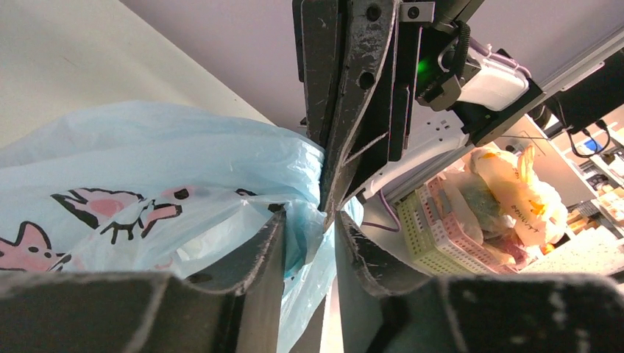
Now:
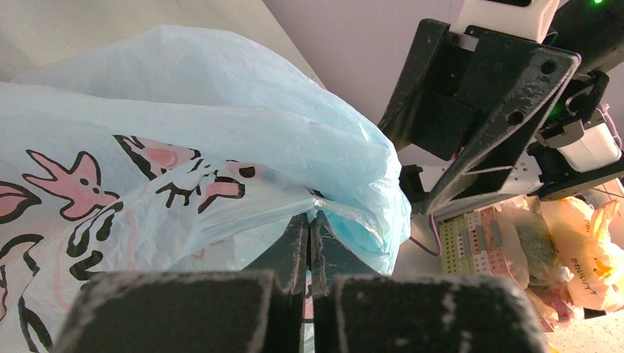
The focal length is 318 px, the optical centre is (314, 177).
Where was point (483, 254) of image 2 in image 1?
[438, 223]
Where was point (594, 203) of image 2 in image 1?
[518, 151]
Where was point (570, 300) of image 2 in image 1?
[521, 242]
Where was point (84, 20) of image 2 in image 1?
out of view
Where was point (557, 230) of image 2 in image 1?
[494, 184]
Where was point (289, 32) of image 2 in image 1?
[203, 63]
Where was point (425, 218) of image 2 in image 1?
[378, 202]
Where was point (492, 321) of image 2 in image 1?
on the gripper
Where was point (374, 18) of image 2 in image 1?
[280, 32]
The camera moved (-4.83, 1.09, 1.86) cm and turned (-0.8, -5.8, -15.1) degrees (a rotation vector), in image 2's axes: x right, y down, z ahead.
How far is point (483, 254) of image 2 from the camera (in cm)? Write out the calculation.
Match in image 1: (438, 223)
Lens distortion: small
With the camera's turn undone = (438, 223) rotated by (0.8, 5.8, 15.1) degrees = (459, 257)
Parallax in x = 459 - 483 = -24 px
Pixels from centre = 459 - 314 = 145 px
Depth = (focal length · move right - pixels from centre · move ahead) / parallax = (318 · (-4.83) - 145 · 1.86) / (-24) = (-1535.94 - 269.7) / (-24) = -1805.64 / (-24) = 75.2 cm
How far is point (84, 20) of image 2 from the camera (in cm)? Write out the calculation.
Match in image 1: out of view, so can't triangulate
Estimated depth ≈ 36.6 cm
